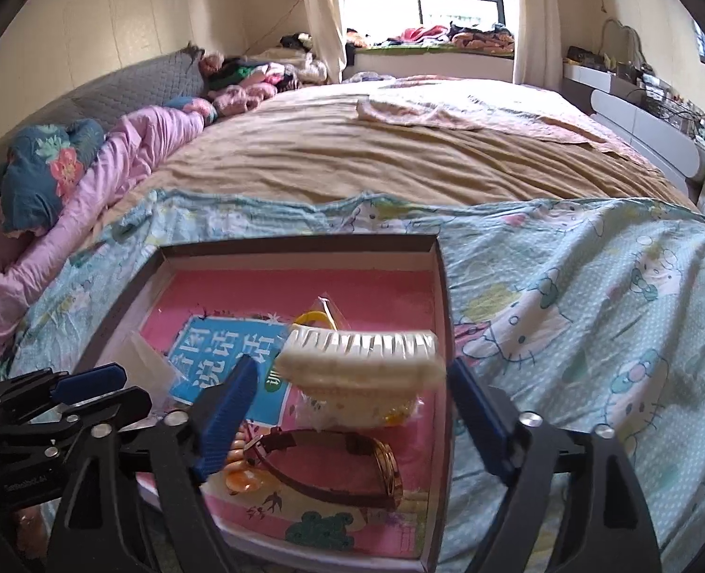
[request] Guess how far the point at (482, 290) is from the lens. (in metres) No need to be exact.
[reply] Approx. 0.21 metres.
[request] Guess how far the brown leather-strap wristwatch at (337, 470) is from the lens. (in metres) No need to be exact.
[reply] Approx. 0.14 metres.
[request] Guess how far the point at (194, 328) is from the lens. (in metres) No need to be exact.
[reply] Approx. 0.23 metres.
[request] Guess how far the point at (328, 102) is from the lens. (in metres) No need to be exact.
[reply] Approx. 0.90 metres.
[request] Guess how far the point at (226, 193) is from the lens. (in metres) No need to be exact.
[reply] Approx. 0.44 metres.
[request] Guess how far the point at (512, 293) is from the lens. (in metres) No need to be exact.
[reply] Approx. 0.20 metres.
